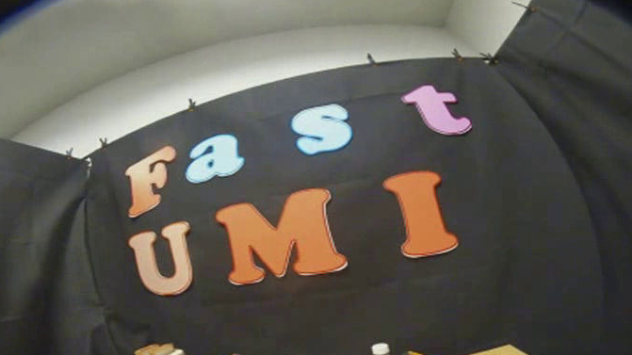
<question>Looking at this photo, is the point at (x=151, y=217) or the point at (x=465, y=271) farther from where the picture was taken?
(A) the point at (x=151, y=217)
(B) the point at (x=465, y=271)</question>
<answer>A</answer>
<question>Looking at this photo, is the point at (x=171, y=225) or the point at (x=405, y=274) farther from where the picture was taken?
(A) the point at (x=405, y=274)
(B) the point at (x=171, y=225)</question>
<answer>B</answer>
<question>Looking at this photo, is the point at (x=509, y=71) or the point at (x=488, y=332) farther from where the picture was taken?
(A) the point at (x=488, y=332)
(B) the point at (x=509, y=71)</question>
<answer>B</answer>
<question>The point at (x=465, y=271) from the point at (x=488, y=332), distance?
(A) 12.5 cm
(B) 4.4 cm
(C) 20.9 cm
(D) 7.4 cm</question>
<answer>C</answer>
